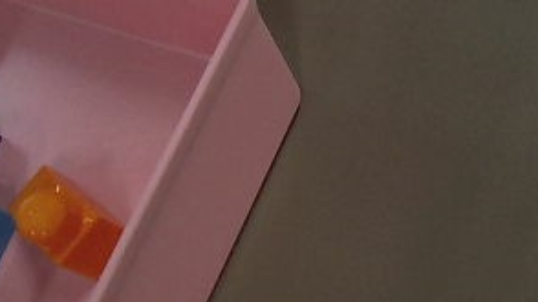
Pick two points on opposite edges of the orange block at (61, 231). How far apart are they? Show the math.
Real size ~ 3.3 cm
Endpoints: (45, 251), (89, 197)
Size in pixels = sqrt((89 - 45)**2 + (251 - 197)**2) = 70 px
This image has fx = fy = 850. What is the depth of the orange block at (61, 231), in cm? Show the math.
Distance from the camera = focal length * real size / size in pixels = 850 * 3.3 / 70 = 40.1 cm
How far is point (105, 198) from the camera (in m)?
0.467
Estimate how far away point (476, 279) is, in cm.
40.4
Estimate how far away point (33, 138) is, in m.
0.494
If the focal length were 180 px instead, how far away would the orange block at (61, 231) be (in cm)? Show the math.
Distance from the camera = focal length * real size / size in pixels = 180 * 3.3 / 70 = 8.5 cm
